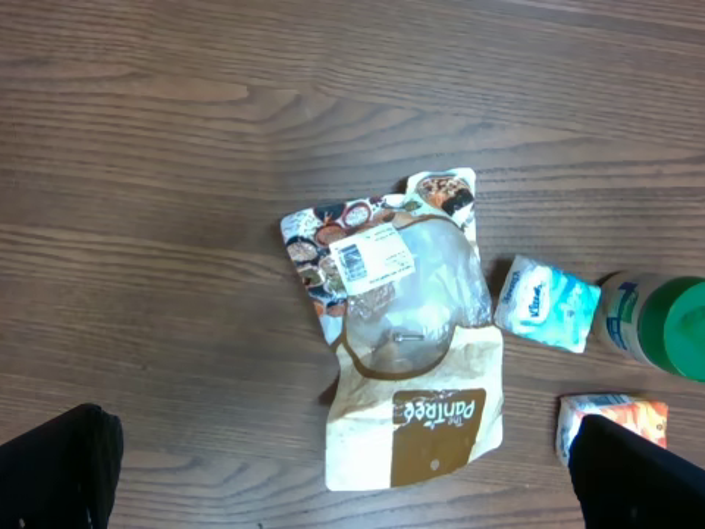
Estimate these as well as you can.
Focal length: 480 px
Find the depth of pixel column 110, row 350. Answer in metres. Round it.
0.36 metres.
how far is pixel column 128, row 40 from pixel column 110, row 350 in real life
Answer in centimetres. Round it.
23 centimetres.
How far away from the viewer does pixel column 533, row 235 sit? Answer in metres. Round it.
0.37 metres.
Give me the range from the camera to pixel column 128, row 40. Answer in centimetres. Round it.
35 centimetres.
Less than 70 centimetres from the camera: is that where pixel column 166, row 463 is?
Yes.
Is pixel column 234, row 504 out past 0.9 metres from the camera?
No.
